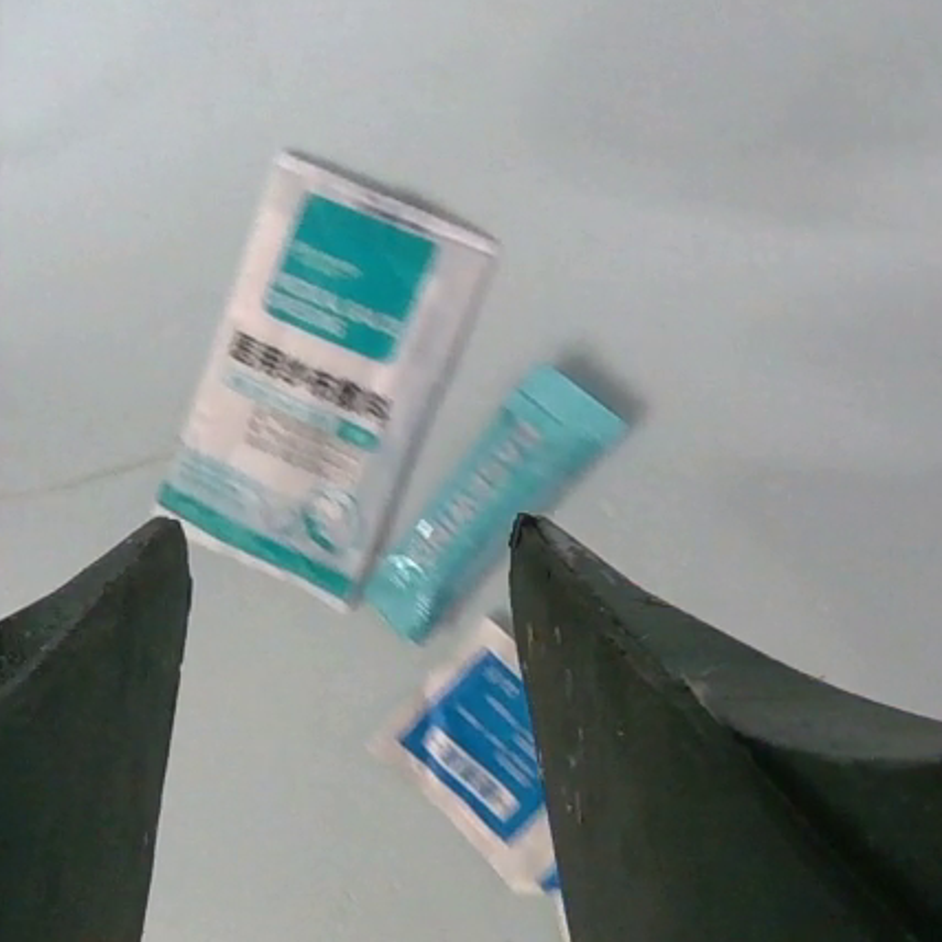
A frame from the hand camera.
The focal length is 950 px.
<question>Suppose the picture is mirrored top-to-bottom. Is the white packet at <359, 289> then to the left or right of the small teal packet at <553, 428>?</question>
<answer>left</answer>
<question>Suppose a robot labels objects in order along a horizontal pass, and the small teal packet at <553, 428> gets an earlier label than the white packet at <359, 289>. Did it start at the left or right?</question>
<answer>right</answer>
